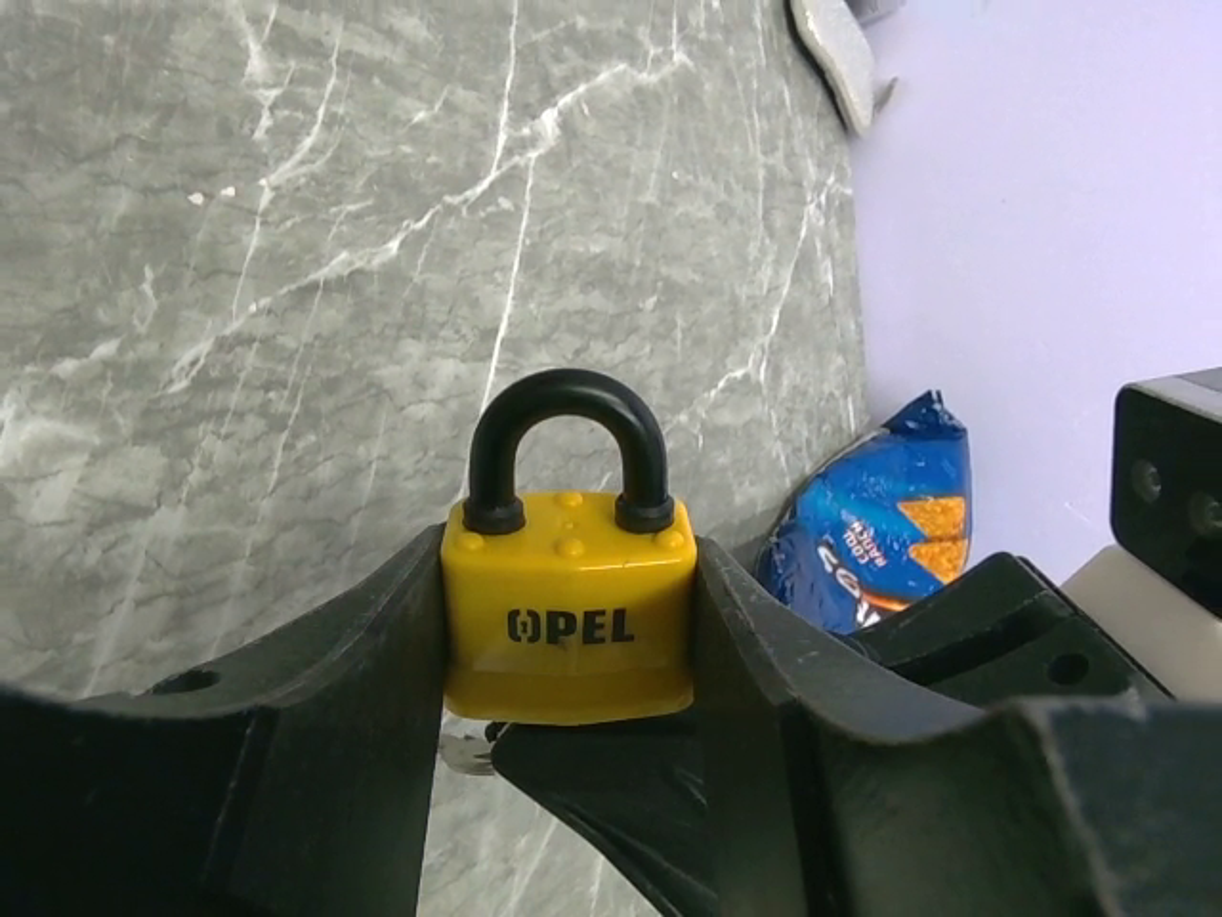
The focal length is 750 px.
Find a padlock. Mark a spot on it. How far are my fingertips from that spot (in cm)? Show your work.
Where the fingertips would meet: at (578, 552), depth ≈ 14.9 cm
Padlock: at (566, 581), depth ≈ 12.2 cm
Forward = object depth - fingertip depth = 12.2 - 14.9 = -2.7 cm
Right of the fingertips ≈ -0.1 cm
Down from the fingertips ≈ 0.2 cm
Distance = √(forward² + right² + down²) = √((-2.7)² + (-0.1)² + 0.2²) = 2.7 cm
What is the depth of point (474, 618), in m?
0.12
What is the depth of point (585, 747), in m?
0.15
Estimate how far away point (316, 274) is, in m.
0.26
